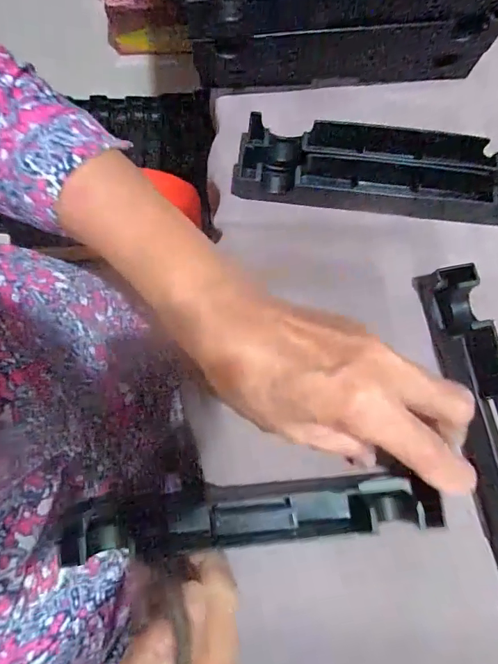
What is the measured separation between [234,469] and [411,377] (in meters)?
0.13

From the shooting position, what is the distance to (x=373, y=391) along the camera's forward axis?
189mm

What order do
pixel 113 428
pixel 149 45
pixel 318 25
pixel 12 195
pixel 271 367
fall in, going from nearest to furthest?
pixel 271 367 → pixel 12 195 → pixel 113 428 → pixel 318 25 → pixel 149 45

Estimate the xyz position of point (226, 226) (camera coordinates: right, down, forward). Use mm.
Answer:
(-15, -71, 293)

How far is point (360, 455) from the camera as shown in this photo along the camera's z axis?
0.24m

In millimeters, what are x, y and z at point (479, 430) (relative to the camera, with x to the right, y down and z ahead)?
(137, 58, 266)

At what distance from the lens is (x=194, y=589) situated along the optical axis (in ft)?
0.72

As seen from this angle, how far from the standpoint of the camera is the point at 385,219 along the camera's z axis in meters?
0.29

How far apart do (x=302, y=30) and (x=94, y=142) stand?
82.7cm

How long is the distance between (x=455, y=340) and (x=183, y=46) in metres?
0.94

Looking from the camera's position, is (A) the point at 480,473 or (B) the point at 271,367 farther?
(A) the point at 480,473

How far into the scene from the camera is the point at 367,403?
0.19m

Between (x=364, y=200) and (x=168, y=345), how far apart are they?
176mm

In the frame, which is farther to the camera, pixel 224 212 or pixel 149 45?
pixel 149 45

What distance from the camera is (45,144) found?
0.23 m

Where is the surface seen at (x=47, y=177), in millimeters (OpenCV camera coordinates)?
(-107, -83, 234)

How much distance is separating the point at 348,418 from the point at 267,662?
0.567ft

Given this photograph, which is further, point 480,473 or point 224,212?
point 224,212

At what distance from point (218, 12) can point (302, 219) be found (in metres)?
0.80

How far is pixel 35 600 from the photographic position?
24.2 centimetres

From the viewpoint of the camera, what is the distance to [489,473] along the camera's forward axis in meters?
0.26

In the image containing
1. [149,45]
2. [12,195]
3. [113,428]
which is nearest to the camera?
[12,195]

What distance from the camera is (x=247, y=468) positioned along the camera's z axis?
276 mm
